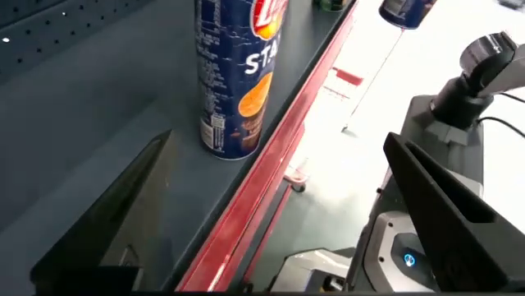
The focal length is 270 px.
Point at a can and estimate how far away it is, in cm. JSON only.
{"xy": [238, 24], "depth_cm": 17.2}
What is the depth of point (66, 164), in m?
0.269
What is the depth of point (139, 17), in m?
0.438
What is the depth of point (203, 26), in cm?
18.1
